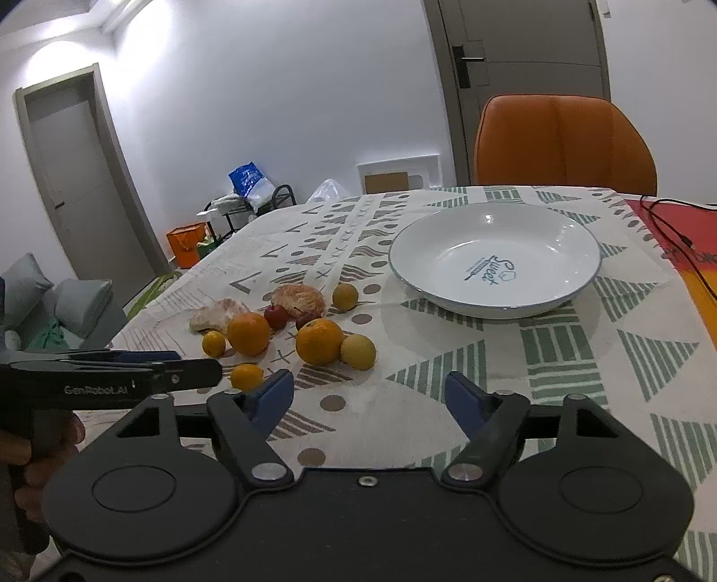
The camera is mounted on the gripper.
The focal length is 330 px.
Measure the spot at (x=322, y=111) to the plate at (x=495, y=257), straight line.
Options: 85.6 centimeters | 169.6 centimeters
169.6 centimeters

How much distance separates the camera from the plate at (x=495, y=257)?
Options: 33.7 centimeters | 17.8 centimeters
33.7 centimeters

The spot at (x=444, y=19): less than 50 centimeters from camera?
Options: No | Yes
No

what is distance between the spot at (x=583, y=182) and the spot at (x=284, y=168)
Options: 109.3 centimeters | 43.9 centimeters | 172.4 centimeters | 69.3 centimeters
172.4 centimeters

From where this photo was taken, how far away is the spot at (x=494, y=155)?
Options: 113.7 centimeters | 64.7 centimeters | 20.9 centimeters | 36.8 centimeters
64.7 centimeters

